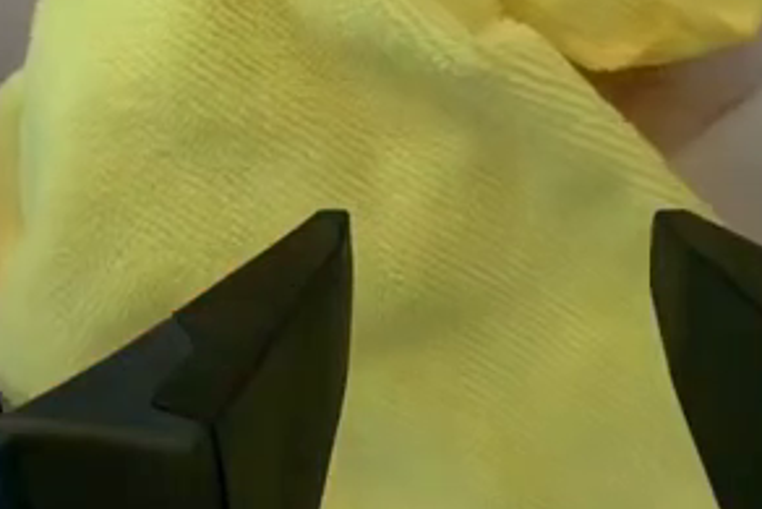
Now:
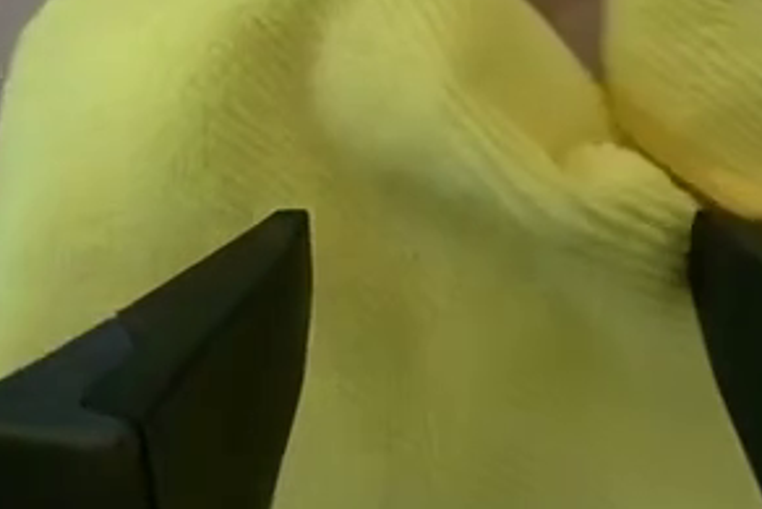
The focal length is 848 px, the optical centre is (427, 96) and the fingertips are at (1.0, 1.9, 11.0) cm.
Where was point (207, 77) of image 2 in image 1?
out of view
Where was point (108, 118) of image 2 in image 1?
[131, 18]
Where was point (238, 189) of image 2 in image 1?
[237, 63]
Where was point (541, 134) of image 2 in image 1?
[460, 14]
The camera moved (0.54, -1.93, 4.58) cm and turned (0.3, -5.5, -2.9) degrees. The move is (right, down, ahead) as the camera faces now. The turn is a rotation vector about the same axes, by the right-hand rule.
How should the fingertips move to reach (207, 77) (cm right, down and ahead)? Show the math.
In image 1: out of view, so can't triangulate
Depth ≈ 11.4 cm
Right of the camera = (x - centre x) × depth / focal length = (207 - 427) × 11.4 / 848 = -3.0 cm
Down from the camera = (y - centre y) × depth / focal length = (77 - 96) × 11.4 / 848 = -0.3 cm
From the fingertips = (right, down, depth) - fingertips = (-3.0, -0.3, 11.4) - (1.0, 1.9, 11.0) = (-4.0, -2.2, 0.4) cm
Is that point where the fingertips would close? no
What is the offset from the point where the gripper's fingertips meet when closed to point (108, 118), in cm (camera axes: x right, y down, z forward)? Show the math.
In image 1: (131, 18)
Lens distortion: small
Corrected for the turn = (131, 18) rotated by (-0.3, 5.5, 2.9) degrees = (224, 12)
Shift in x = 224 - 108 = 116 px
Pixels from centre = 224 - 427 = -203 px
Depth = (focal length × move right - pixels from centre × move ahead) / shift = (848 × 0.54 - (-203) × 4.58) / 116 = (457.92 - (-929.74)) / 116 = 1387.66 / 116 = 12.0 cm
Right of the camera = (x - centre x) × depth / focal length = (108 - 427) × 12.0 / 848 = -4.5 cm
Down from the camera = (y - centre y) × depth / focal length = (118 - 96) × 12.0 / 848 = 0.3 cm
From the fingertips = (right, down, depth) - fingertips = (-4.5, 0.3, 12.0) - (1.0, 1.9, 11.0) = (-5.5, -1.6, 1.0) cm
Is that point where the fingertips would close? no
